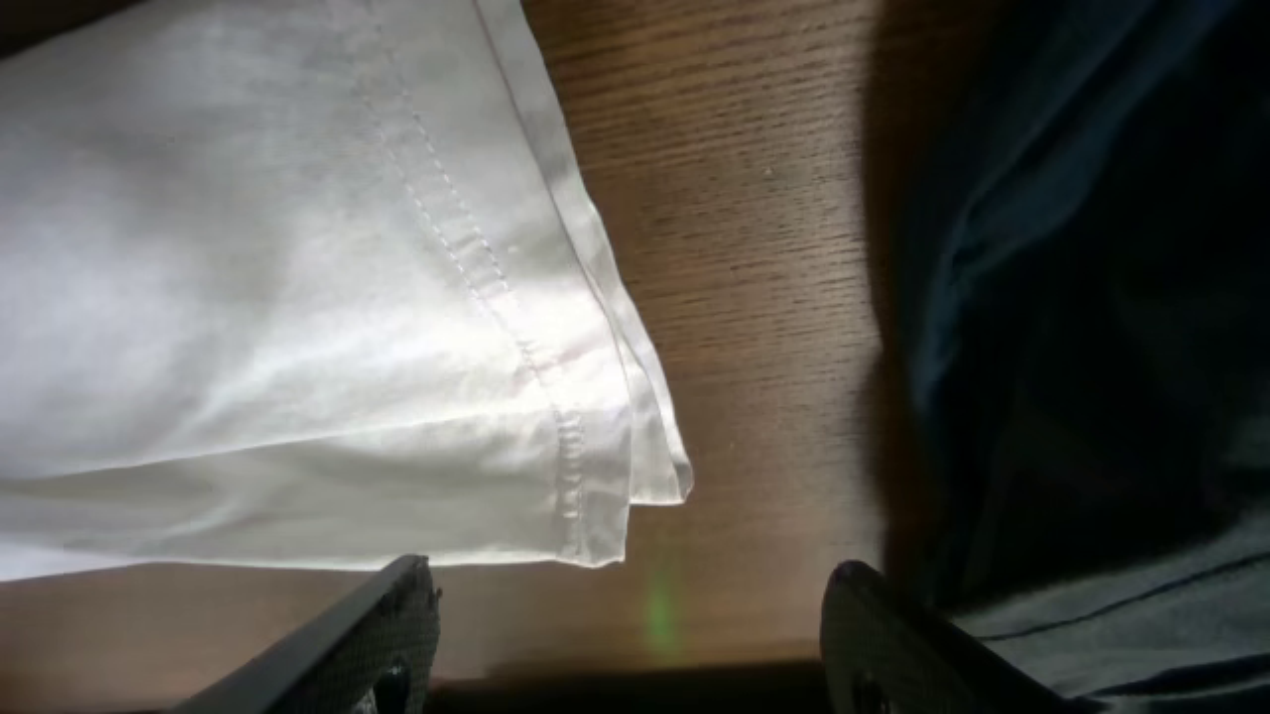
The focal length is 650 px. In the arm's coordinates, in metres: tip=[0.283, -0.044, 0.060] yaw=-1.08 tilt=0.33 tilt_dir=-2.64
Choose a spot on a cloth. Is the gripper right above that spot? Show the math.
Cloth: pixel (332, 379)
Where the gripper would land: (629, 297)
Gap right in the picture ≈ -0.071 m
Gap up in the picture ≈ -0.019 m
Picture right, in the arm's axes = (cos(yaw), sin(yaw)) = (cos(-1.08), sin(-1.08)) = (0.471, -0.882)
Picture up, in the arm's axes = (-sin(yaw), cos(yaw)) = (0.882, 0.471)
Move = gap right · picture right + gap up · picture up = -0.071 · (0.471, -0.882) + (-0.019) · (0.882, 0.471) = (-0.050, 0.054) m
New position = tip + move = (0.283, -0.044) + (-0.050, 0.054) = (0.233, 0.010) m
Length of the move = √((-0.050)² + 0.054²) = 0.074 m
Lined up (within 0.02 m)? 0.074 ≥ 0.02, so no
